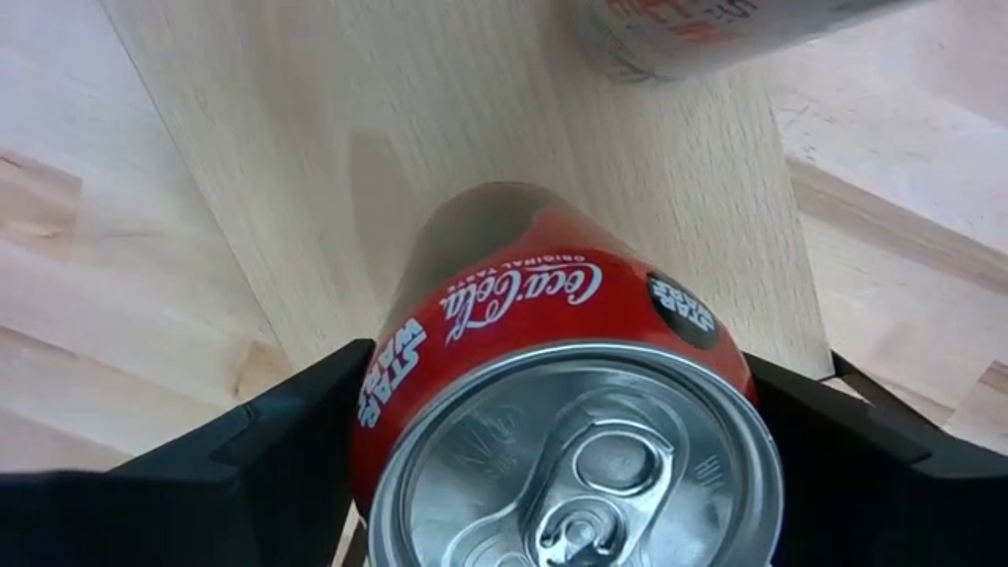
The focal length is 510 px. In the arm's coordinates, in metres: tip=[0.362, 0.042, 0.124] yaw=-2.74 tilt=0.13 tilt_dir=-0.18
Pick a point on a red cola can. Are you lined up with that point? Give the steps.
Red cola can: pixel (564, 443)
Going straight down, the gripper lands at: (550, 367)
Gap right in the picture: about 0.003 m
Gap up in the picture: about 0.009 m (as if seen from straight overhead; perspective puts the point's pixel below the landing spot)
Picture right, in the arm's axes = (cos(yaw), sin(yaw)) = (cos(-2.74), sin(-2.74)) = (-0.920, -0.391)
Picture up, in the arm's axes = (-sin(yaw), cos(yaw)) = (0.391, -0.920)
Move = gap right * picture right + gap up * picture up = 0.003 * (-0.920, -0.391) + 0.009 * (0.391, -0.920) = (0.001, -0.009) m
New position = tip + move = (0.362, 0.042) + (0.001, -0.009) = (0.363, 0.033) m
Length of the move = sqrt(0.001^2 + (-0.009)^2) = 0.009 m
Lined up (within 0.02 m)? 0.009 < 0.02, so yes
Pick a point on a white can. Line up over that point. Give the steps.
White can: pixel (659, 40)
Going straight down, the gripper lands at: (550, 367)
Gap right in the picture: about 0.021 m
Gap up in the picture: about 0.066 m
Picture right, in the arm's axes = (cos(yaw), sin(yaw)) = (cos(-2.74), sin(-2.74)) = (-0.920, -0.391)
Picture up, in the arm's axes = (-sin(yaw), cos(yaw)) = (0.391, -0.920)
Move = gap right * picture right + gap up * picture up = 0.021 * (-0.920, -0.391) + 0.066 * (0.391, -0.920) = (0.006, -0.069) m
New position = tip + move = (0.362, 0.042) + (0.006, -0.069) = (0.368, -0.027) m
Length of the move = sqrt(0.006^2 + (-0.069)^2) = 0.069 m
Lined up already (within 0.02 m)? 0.069 >= 0.02, so no
